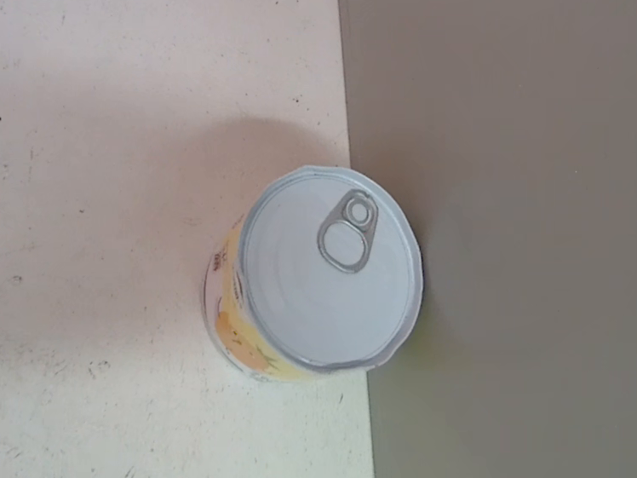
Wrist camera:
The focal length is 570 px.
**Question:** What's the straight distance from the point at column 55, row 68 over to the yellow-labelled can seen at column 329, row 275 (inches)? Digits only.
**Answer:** 6.0

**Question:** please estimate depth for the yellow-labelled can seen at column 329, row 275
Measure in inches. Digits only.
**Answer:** 8.3

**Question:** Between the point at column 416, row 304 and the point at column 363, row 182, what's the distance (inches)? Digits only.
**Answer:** 1.9

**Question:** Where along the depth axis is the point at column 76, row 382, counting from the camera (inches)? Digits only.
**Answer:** 9.0

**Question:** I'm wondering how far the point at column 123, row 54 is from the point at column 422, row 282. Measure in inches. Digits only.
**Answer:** 6.6

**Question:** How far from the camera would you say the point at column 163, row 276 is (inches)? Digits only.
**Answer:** 9.8

